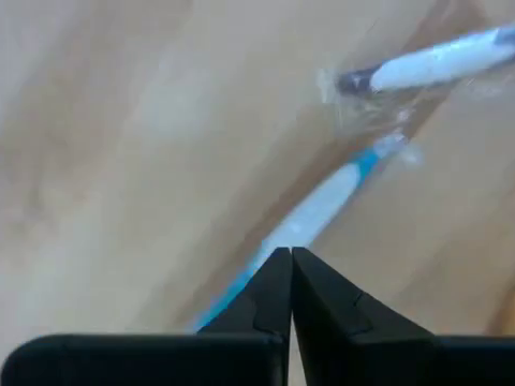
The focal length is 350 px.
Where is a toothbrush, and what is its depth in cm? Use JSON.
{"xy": [308, 219], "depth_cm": 14.8}
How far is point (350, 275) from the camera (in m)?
0.155
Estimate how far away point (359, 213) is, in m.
0.151
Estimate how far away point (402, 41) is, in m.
0.140
